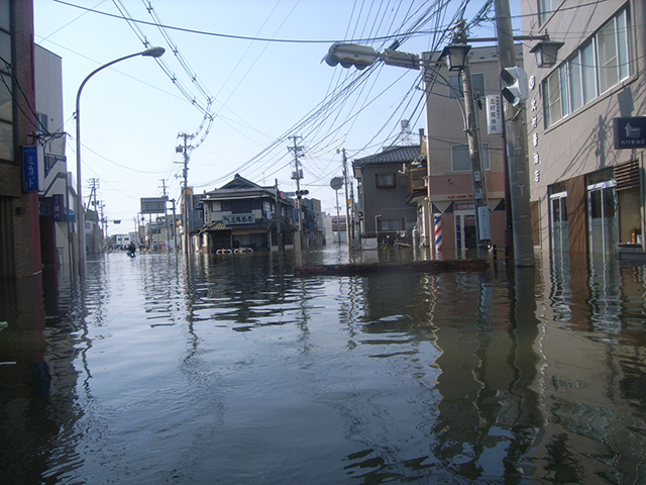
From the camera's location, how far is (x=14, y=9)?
1688 centimetres

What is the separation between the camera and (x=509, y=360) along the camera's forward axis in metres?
4.57

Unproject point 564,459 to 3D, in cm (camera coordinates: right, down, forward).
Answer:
(124, 111, 272)

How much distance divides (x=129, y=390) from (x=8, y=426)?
3.05 ft

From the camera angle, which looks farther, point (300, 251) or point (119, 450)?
point (300, 251)

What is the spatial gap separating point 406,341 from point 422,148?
34630mm

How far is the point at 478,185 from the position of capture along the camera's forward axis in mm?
15773

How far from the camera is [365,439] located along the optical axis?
308cm

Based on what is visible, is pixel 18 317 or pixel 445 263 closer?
pixel 18 317

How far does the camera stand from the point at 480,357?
15.4 feet

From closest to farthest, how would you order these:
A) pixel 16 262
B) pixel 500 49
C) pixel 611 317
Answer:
pixel 611 317 → pixel 500 49 → pixel 16 262

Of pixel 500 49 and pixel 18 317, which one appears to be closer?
pixel 18 317

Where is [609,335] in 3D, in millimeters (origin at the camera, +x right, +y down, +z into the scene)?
(2892, 944, 5352)

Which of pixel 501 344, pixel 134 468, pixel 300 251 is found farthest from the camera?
pixel 300 251

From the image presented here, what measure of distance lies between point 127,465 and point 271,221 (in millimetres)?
56918

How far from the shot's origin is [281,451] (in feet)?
9.71

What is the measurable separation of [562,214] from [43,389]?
752 inches

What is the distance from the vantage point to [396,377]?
4238mm

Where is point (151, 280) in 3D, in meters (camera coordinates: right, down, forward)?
(-5.39, 1.19, 16.69)

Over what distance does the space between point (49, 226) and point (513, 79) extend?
2843cm

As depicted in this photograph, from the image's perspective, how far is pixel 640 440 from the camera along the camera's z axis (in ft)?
9.51

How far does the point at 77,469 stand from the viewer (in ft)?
9.28

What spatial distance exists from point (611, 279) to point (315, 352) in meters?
7.50
